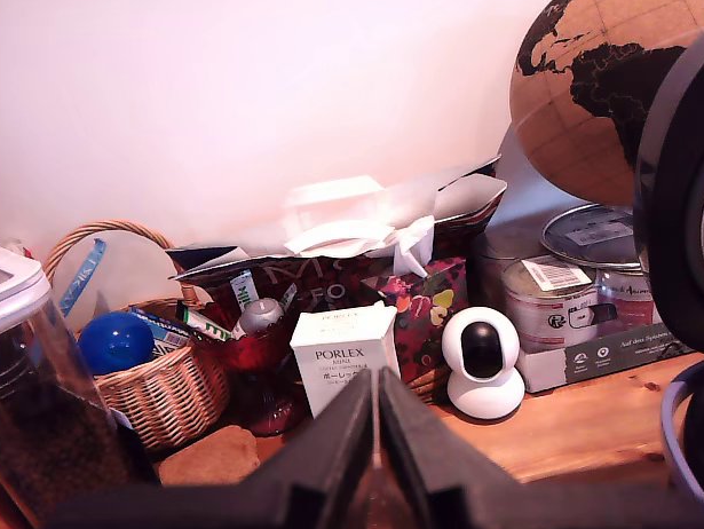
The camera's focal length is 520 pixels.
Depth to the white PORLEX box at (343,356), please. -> around 0.417 meters
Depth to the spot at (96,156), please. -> around 0.603 meters
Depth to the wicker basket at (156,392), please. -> around 0.505 meters
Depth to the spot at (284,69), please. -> around 0.579 meters
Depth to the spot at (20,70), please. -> around 0.556 meters
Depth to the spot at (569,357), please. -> around 0.514 meters
